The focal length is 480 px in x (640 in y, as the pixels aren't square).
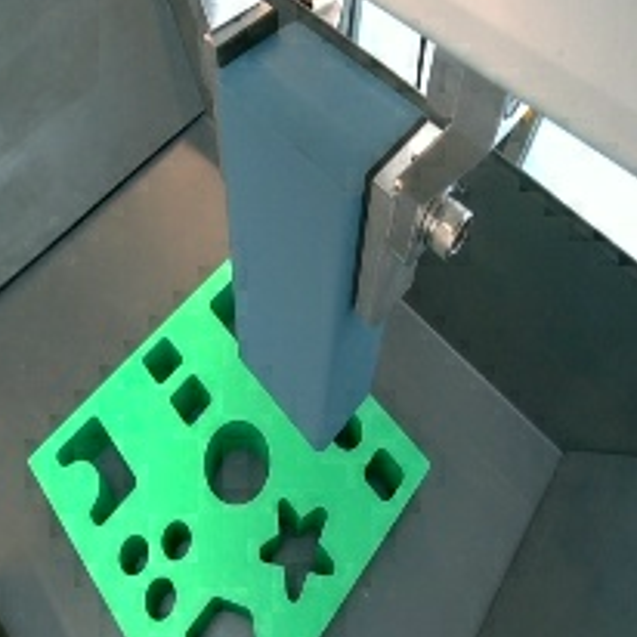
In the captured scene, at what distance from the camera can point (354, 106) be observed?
12.5 centimetres

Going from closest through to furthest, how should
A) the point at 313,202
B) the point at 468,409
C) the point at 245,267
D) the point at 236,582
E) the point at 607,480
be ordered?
1. the point at 313,202
2. the point at 245,267
3. the point at 236,582
4. the point at 607,480
5. the point at 468,409

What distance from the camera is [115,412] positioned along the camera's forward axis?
389 millimetres

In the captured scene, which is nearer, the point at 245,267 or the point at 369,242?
the point at 369,242

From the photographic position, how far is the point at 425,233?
0.373 ft

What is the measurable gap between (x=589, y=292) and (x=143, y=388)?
1.194 ft

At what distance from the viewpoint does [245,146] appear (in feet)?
0.435

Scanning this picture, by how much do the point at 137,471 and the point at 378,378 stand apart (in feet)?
0.760

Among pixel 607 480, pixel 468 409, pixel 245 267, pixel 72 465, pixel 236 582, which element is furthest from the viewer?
pixel 468 409

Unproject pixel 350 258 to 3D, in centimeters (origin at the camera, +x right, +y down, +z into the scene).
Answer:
(0.8, -1.2, 12.6)

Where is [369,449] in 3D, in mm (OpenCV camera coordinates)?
(41, 80, 396)

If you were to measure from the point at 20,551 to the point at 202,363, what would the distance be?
19.2 centimetres

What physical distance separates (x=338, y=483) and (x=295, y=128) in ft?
0.968

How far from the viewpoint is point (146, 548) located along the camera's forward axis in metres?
0.375

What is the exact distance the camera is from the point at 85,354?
46.0cm

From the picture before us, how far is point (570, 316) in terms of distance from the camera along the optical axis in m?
0.405

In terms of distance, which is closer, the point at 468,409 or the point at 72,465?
the point at 72,465

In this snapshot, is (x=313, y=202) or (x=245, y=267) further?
(x=245, y=267)

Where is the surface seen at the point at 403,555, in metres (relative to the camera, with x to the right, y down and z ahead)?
(0.072, 0.150, 0.414)

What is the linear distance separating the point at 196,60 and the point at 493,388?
44.0 centimetres

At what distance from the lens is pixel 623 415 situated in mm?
409

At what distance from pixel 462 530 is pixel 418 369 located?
11.9 centimetres

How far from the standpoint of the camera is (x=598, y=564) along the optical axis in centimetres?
37.7
